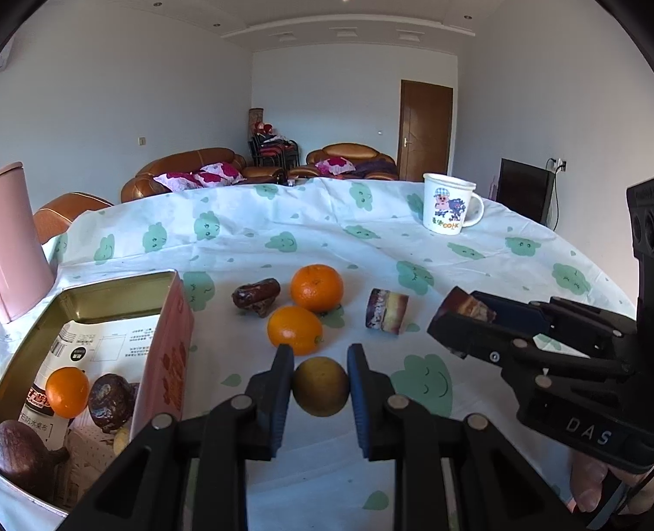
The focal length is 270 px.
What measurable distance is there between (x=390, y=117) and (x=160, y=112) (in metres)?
3.404

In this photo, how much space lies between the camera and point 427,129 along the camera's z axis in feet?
12.414

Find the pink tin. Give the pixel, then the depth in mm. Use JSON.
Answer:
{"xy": [163, 349], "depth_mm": 130}

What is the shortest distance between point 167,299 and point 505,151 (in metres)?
3.142

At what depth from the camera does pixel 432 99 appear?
11.587ft

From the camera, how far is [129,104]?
1.785 metres

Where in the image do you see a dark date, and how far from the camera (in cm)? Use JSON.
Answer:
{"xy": [257, 294], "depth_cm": 21.3}

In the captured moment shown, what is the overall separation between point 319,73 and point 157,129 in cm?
282.6

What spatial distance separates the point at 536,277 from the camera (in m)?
0.304

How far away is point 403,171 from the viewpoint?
4154 mm

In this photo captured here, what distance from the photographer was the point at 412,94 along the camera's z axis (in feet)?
11.712

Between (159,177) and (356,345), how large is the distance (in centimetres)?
274.8

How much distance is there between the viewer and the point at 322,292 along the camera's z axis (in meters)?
0.217

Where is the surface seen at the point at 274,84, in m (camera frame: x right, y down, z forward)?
(-0.893, -3.246, 3.859)

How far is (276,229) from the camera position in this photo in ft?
1.327

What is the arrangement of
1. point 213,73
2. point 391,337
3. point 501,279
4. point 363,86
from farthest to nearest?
point 363,86, point 213,73, point 501,279, point 391,337

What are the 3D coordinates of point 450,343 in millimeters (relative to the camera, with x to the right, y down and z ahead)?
(64, 39, 121)

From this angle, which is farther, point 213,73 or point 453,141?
point 453,141

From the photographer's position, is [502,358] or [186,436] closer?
[186,436]

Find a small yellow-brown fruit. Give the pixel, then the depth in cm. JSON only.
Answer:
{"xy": [320, 386], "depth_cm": 9.6}
